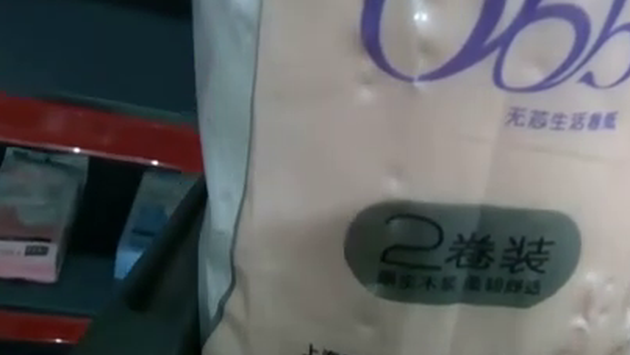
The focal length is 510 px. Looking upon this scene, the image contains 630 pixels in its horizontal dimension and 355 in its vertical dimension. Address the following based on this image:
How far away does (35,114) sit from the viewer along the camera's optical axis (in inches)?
15.40

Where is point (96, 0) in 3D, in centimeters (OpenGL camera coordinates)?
(-20.5, 16.6, -49.5)

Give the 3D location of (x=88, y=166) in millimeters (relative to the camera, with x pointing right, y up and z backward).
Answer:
(-349, 16, -814)

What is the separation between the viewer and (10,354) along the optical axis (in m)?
0.958

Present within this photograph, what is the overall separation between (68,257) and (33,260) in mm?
47

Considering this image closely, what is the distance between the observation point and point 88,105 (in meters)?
0.397

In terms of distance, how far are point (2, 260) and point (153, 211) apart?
0.199 meters

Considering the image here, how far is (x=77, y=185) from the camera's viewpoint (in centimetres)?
78.8

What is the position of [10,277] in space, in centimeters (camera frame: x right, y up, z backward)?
(-41.2, -13.6, -71.9)

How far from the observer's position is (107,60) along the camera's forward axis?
1.442ft

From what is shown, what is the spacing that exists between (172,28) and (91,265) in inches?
16.46

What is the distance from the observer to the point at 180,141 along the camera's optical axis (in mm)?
403

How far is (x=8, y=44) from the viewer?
427 mm

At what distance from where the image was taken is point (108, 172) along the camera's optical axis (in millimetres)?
827

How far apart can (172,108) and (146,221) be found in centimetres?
39.8

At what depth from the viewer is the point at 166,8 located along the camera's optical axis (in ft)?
1.679
